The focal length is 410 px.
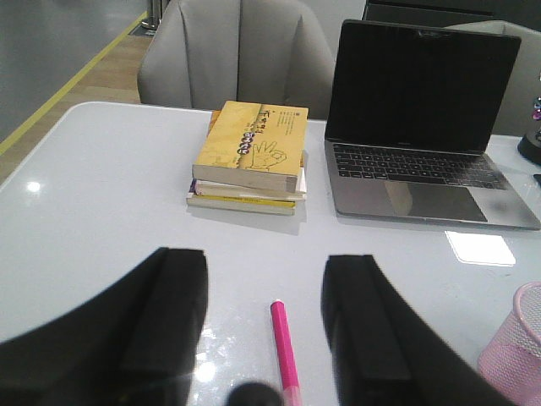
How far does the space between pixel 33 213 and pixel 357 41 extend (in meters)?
0.546

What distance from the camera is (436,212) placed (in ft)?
2.004

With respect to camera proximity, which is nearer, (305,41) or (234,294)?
(234,294)

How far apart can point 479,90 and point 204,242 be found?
538 mm

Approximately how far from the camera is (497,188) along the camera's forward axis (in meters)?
0.677

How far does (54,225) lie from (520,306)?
1.724ft

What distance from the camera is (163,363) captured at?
75mm

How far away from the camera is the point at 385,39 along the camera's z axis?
2.238 feet

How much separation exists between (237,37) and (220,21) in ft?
0.179

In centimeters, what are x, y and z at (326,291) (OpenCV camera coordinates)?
(1.4, 2.7, 10.7)

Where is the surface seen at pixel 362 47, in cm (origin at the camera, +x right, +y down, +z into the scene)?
(15.0, -22.5, 68.7)

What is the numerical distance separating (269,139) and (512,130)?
0.690 meters

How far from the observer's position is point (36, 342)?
0.068 meters

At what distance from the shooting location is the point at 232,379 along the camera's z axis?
15.39 inches

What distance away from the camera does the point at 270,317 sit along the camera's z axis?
0.449m

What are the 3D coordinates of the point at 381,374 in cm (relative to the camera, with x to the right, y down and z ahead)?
(1.8, 3.1, 6.9)

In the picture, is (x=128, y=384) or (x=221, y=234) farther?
(x=221, y=234)

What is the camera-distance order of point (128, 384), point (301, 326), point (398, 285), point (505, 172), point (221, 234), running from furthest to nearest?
1. point (505, 172)
2. point (221, 234)
3. point (398, 285)
4. point (301, 326)
5. point (128, 384)

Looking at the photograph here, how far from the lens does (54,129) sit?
2.348 ft

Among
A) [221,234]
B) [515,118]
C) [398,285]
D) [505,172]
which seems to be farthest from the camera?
[515,118]

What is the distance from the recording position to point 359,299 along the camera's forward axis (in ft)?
0.297

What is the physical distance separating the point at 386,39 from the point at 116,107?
20.01 inches

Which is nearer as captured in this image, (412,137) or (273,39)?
(412,137)
